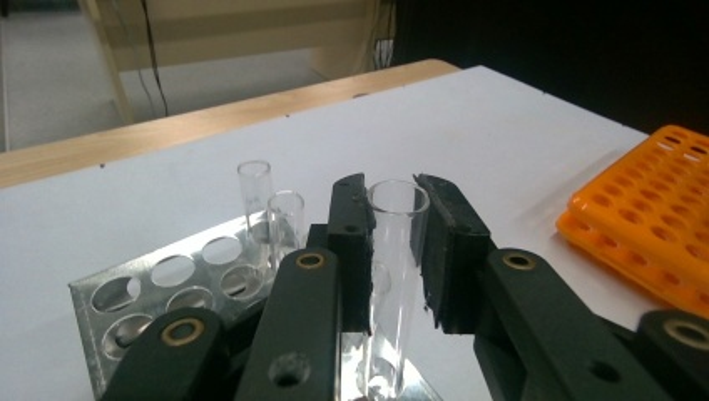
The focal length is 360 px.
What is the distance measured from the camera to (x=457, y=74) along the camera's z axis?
0.606 m

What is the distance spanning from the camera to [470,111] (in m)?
0.498

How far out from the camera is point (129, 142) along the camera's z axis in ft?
1.315

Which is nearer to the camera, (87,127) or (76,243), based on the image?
(76,243)

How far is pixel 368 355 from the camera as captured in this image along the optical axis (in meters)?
0.094

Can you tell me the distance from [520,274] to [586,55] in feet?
4.022

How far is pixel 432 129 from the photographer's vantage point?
44.7 cm

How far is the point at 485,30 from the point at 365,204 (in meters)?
1.413

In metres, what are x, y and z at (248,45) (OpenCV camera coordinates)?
(-0.442, -0.653, 1.530)

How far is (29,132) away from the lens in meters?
1.553

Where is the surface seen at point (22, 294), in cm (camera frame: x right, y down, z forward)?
(-20.8, 6.0, 22.7)

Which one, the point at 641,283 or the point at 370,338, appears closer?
the point at 370,338

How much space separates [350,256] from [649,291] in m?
0.309

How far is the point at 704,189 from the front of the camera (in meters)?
0.307

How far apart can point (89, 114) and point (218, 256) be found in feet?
6.574

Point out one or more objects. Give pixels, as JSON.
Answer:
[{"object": "glass test tube", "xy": [395, 251]}]

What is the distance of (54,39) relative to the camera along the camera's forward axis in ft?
8.066

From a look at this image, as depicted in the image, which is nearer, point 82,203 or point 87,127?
point 82,203
